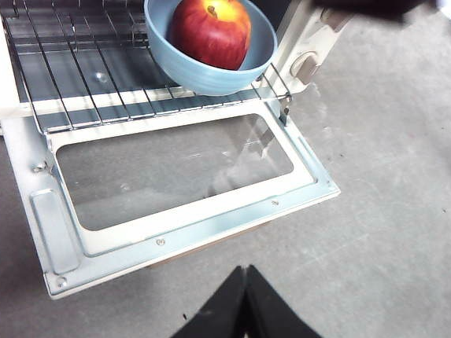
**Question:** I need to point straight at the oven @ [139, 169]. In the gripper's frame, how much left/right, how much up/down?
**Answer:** 0.113m to the left; 0.042m down

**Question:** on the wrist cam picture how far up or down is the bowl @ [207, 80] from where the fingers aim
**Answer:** 0.051m up

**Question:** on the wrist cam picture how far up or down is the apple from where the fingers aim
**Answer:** 0.092m up

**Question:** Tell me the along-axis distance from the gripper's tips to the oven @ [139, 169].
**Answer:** 0.256m

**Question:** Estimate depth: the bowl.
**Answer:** 0.311m

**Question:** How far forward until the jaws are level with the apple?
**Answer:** 0.237m

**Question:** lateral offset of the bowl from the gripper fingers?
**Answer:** 0.035m to the left

